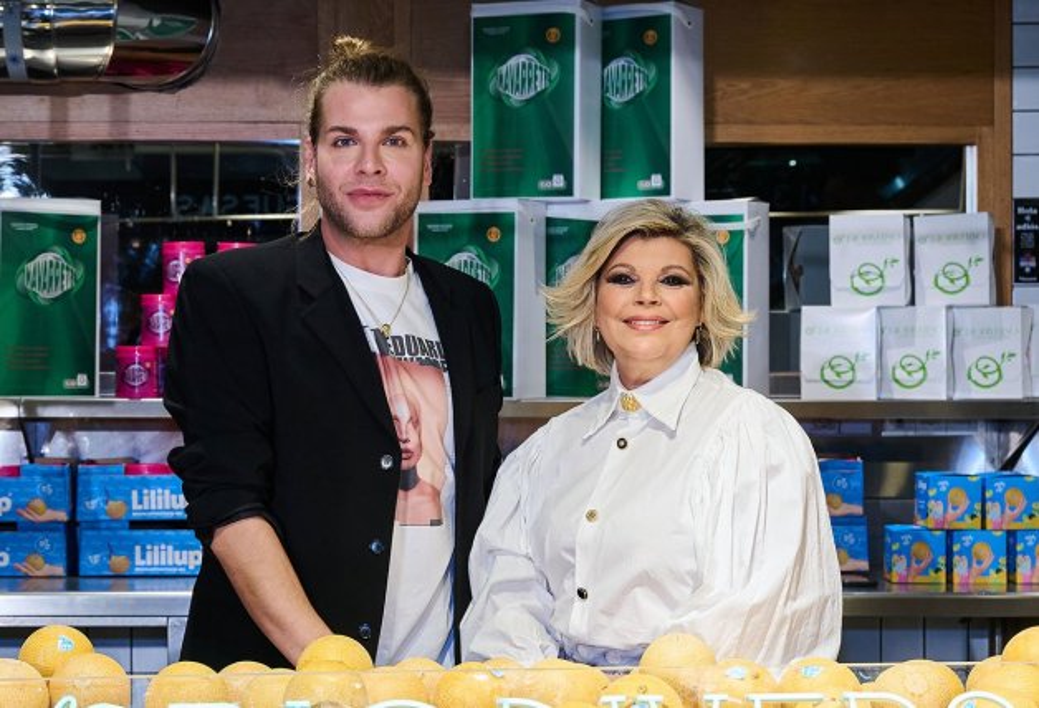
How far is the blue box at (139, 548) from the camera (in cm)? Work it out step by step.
Opposite edges: (77, 551), (201, 551)
Actual span ~ 31.5 cm
Apparent span = 201 - 77 = 124 px
Focal length ~ 1500 px
Depth = focal length * actual span / apparent span = 1500 * 31.5 / 124 = 381.0 cm
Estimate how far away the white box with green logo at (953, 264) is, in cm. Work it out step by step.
Opposite edges: (953, 213), (953, 306)
Actual span ~ 23.3 cm
Apparent span = 306 - 213 = 93 px
Depth = focal length * actual span / apparent span = 1500 * 23.3 / 93 = 375.8 cm
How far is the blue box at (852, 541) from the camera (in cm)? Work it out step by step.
Opposite edges: (849, 516), (856, 573)
Actual span ~ 14.7 cm
Apparent span = sqrt((856 - 849)**2 + (573 - 516)**2) = 57 px
Depth = focal length * actual span / apparent span = 1500 * 14.7 / 57 = 386.8 cm
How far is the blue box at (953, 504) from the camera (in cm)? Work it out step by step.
Opposite edges: (914, 500), (983, 500)
Actual span ~ 17.4 cm
Apparent span = 983 - 914 = 69 px
Depth = focal length * actual span / apparent span = 1500 * 17.4 / 69 = 378.3 cm
